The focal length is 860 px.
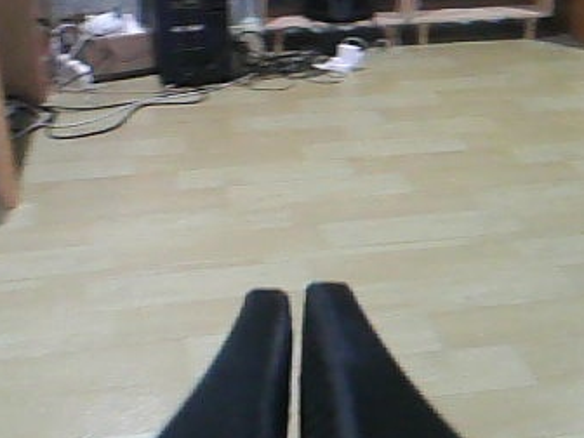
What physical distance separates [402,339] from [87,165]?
1150 millimetres

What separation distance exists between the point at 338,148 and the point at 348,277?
2.339 feet

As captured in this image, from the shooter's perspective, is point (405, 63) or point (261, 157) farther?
point (405, 63)

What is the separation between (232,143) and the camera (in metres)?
2.587

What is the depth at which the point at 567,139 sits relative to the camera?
258.0 centimetres

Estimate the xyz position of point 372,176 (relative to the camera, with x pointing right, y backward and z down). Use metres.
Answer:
(0.224, -2.375, -0.117)

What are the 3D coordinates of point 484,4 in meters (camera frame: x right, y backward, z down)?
(0.813, -3.571, -0.907)

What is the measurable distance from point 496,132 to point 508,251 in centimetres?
73.1

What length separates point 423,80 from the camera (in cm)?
307.0

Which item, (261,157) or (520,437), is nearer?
(520,437)

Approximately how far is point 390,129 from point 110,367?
4.414ft

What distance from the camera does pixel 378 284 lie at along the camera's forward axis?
6.194ft

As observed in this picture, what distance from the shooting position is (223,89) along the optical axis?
3.012 metres

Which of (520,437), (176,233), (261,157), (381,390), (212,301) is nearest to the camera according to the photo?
(381,390)

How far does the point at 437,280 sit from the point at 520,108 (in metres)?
1.140

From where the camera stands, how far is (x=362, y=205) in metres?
2.212

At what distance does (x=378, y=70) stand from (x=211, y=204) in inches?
48.17

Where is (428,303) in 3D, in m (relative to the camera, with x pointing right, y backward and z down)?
(0.285, -1.824, 0.175)

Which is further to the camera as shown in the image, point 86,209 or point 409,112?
point 409,112

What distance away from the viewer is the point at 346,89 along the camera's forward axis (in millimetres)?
3000

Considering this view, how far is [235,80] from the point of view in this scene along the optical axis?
308.5 centimetres

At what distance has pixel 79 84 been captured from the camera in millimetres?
3049

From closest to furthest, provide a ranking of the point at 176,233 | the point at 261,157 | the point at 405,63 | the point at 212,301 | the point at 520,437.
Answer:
the point at 520,437 < the point at 212,301 < the point at 176,233 < the point at 261,157 < the point at 405,63
